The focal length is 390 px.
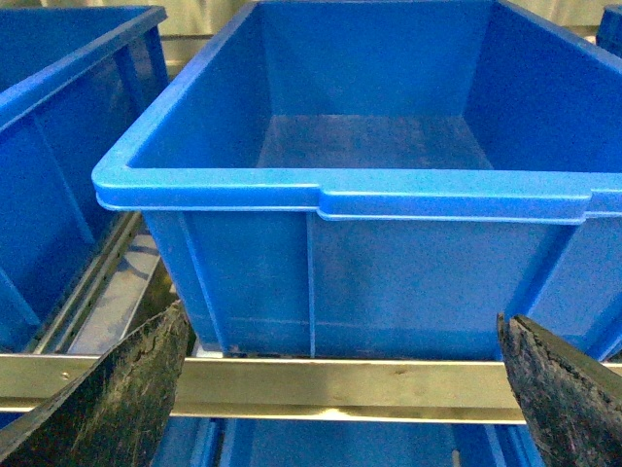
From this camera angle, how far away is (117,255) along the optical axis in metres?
0.38

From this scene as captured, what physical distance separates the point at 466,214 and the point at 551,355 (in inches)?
3.88

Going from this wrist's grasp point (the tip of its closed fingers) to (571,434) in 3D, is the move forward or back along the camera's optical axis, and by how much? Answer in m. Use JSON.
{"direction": "back", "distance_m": 0.025}

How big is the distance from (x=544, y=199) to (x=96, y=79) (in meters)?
0.42

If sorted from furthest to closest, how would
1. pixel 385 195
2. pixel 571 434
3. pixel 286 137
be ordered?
pixel 286 137
pixel 385 195
pixel 571 434

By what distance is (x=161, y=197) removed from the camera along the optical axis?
0.581ft

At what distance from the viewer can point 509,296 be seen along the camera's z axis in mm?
224

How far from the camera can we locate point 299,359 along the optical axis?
0.26 meters

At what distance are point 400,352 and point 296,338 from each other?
3.00 inches

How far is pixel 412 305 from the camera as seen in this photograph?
0.24 m

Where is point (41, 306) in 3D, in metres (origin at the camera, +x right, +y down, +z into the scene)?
(-0.234, 0.060, 0.332)

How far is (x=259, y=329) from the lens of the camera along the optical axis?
0.27 m

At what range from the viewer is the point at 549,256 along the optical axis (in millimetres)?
200

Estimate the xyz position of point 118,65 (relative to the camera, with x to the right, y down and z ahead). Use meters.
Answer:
(-0.225, -0.199, 0.445)

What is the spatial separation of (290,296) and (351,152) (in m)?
0.35

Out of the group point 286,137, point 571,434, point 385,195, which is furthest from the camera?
point 286,137

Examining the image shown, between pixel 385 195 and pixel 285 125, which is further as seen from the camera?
pixel 285 125

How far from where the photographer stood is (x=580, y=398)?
0.07 m

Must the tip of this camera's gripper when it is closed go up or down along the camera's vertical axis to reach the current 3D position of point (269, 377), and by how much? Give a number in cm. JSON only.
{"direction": "down", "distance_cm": 7.6}

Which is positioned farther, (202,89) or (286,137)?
(286,137)

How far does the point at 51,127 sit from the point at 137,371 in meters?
0.33

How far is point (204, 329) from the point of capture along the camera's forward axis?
10.75 inches

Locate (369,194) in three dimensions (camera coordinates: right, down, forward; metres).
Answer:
(0.025, -0.018, 0.166)

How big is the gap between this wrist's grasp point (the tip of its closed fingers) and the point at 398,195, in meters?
0.08

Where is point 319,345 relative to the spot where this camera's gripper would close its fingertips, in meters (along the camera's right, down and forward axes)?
(-0.003, 0.055, 0.177)

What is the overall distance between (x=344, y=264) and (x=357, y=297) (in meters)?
0.03

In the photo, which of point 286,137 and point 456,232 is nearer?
point 456,232
